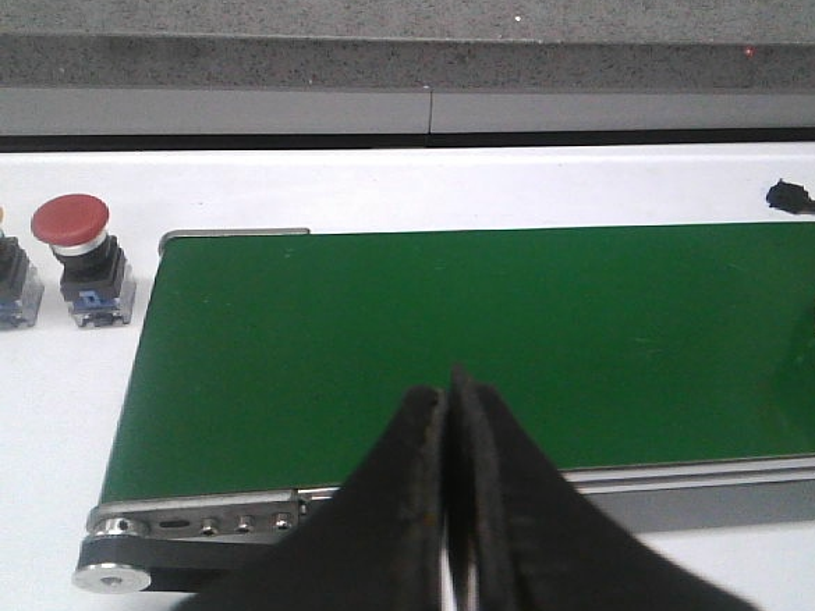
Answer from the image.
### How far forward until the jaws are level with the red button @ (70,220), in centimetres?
25.8

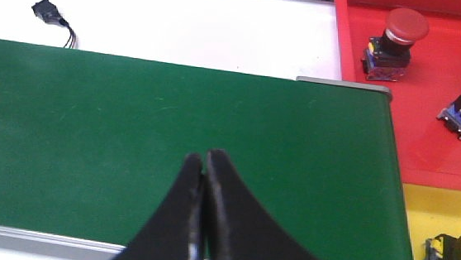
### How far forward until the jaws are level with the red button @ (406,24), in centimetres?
25.2

